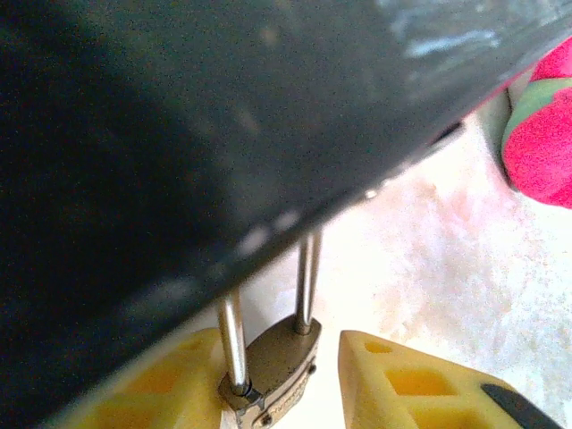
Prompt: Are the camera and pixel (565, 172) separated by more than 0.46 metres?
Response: no

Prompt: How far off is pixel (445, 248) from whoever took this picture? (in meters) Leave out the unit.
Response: 0.204

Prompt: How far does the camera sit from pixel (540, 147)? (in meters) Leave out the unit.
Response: 0.245

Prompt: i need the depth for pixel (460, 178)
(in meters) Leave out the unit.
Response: 0.234

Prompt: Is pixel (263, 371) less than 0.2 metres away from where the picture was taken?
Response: yes

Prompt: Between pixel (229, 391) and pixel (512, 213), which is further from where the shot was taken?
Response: pixel (512, 213)

